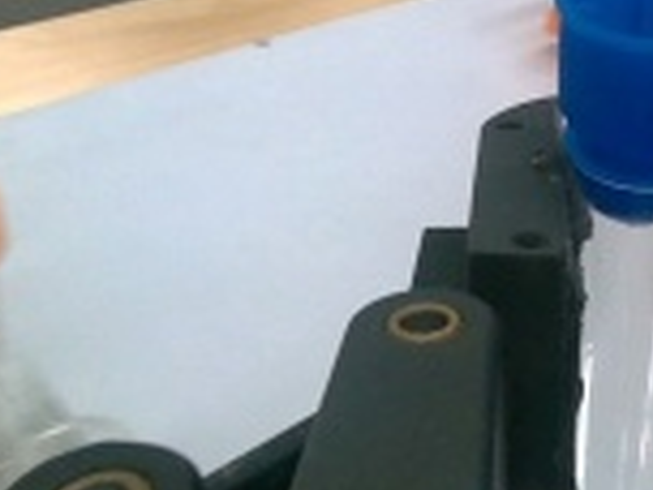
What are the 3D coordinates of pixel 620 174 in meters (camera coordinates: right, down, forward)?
(0.029, -0.007, 0.089)

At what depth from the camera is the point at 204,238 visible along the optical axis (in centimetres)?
34.9

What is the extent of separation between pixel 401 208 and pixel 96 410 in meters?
0.132

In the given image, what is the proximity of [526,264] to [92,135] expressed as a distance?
338 millimetres

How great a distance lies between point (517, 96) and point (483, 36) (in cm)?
5.8

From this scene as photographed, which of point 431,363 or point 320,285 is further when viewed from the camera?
point 320,285

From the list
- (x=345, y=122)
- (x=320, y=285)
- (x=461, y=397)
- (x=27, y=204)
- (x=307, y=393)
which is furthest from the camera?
(x=345, y=122)

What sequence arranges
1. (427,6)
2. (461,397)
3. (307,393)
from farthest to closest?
(427,6) → (307,393) → (461,397)

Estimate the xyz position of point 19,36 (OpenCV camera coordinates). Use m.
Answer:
(-0.146, -0.103, 0.490)

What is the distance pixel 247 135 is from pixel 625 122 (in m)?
0.320

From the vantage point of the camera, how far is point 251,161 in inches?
15.16

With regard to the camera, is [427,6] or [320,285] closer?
[320,285]

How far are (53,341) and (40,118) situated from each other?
12.6 cm

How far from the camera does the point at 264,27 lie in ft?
1.651

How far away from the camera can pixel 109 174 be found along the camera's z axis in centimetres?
37.7

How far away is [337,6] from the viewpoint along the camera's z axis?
1.727ft

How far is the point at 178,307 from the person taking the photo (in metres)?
0.324

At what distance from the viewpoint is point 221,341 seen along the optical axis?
31.2cm

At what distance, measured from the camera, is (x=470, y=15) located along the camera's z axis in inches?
19.02

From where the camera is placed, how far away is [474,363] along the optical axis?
0.229 feet

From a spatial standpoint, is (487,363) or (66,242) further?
(66,242)

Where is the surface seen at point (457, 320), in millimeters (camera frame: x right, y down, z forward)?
(11, 6, 75)

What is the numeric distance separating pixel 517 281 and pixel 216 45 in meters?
0.427
